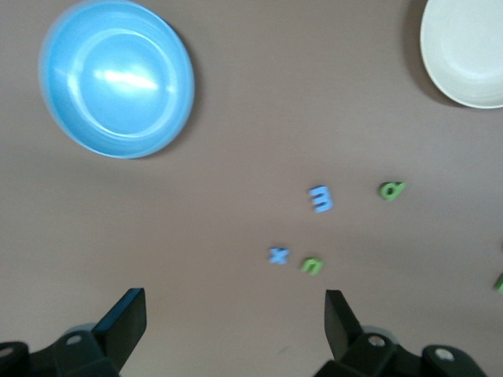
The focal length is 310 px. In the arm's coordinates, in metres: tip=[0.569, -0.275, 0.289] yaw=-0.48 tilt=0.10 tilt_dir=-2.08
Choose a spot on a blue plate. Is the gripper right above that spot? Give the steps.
Blue plate: at (115, 75)
Spot straight below the gripper: (247, 197)
Error right in the image ≈ -0.175 m
Error up in the image ≈ 0.176 m
Image right, in the arm's axes = (cos(yaw), sin(yaw)) = (cos(-0.48), sin(-0.48)) = (0.887, -0.462)
Image up, in the arm's axes = (-sin(yaw), cos(yaw)) = (0.462, 0.887)
Move = error right · image right + error up · image up = -0.175 · (0.887, -0.462) + 0.176 · (0.462, 0.887) = (-0.074, 0.237) m
Goal = tip + move = (0.569, -0.275) + (-0.074, 0.237) = (0.495, -0.038) m
Length of the move = √((-0.074)² + 0.237²) = 0.248 m
Lined up (within 0.02 m)? 0.248 ≥ 0.02, so no
